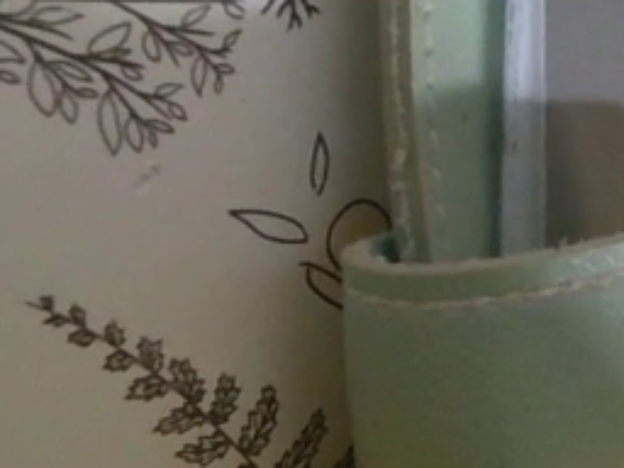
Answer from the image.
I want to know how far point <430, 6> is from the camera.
Around 7.7 centimetres.
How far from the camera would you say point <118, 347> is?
Around 7.7 centimetres.
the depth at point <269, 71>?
Around 7.9 centimetres.
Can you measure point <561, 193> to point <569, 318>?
Around 2.3 centimetres.
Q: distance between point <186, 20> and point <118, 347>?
Around 2.5 centimetres.
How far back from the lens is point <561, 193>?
Around 8.9 centimetres.
